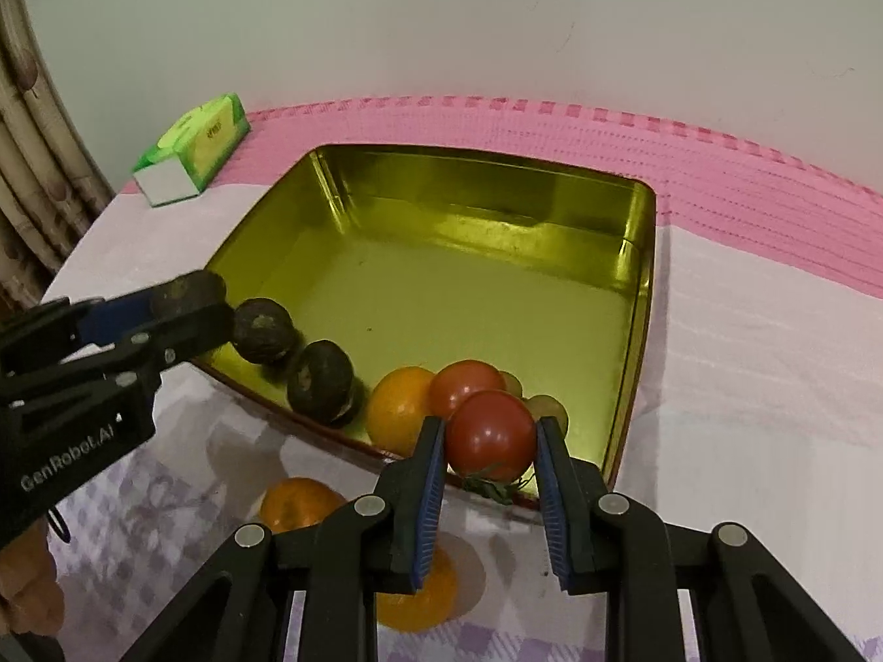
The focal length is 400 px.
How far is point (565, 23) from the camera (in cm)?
28.3
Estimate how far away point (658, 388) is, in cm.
18.8
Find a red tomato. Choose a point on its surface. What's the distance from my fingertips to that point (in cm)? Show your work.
Where the fingertips would meet: pixel (491, 436), depth: about 12.9 cm
Red tomato: pixel (489, 437), depth: about 10.7 cm
Ahead = object depth - fingertip depth = 10.7 - 12.9 = -2.2 cm
Right of the fingertips: about -0.1 cm
Down from the fingertips: about -0.6 cm
Distance = sqrt(ahead^2 + right^2 + down^2) = sqrt((-2.2)^2 + (-0.1)^2 + (-0.6)^2) = 2.3 cm
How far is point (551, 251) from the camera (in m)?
0.24
